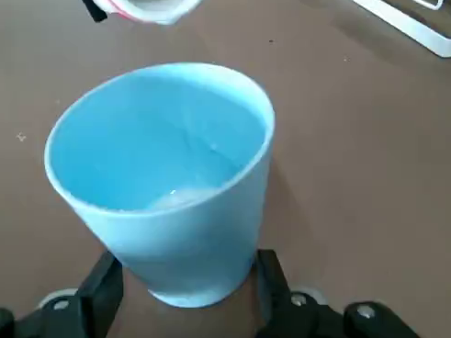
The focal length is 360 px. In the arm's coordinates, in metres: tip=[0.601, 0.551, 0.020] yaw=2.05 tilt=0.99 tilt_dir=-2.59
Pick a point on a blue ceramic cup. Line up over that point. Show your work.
Blue ceramic cup: pixel (158, 157)
Going straight down, the gripper lands at: (196, 276)
Error right in the picture ≈ -0.012 m
Error up in the picture ≈ 0.036 m
Picture right, in the arm's axes = (cos(yaw), sin(yaw)) = (cos(2.05), sin(2.05)) = (-0.461, 0.887)
Picture up, in the arm's axes = (-sin(yaw), cos(yaw)) = (-0.887, -0.461)
Move = error right × picture right + error up × picture up = -0.012 × (-0.461, 0.887) + 0.036 × (-0.887, -0.461) = (-0.026, -0.027) m
New position = tip + move = (0.601, 0.551) + (-0.026, -0.027) = (0.575, 0.524) m
Distance to move = √((-0.026)² + (-0.027)²) = 0.037 m
Lined up before moving (within 0.02 m)? 0.037 ≥ 0.02, so no
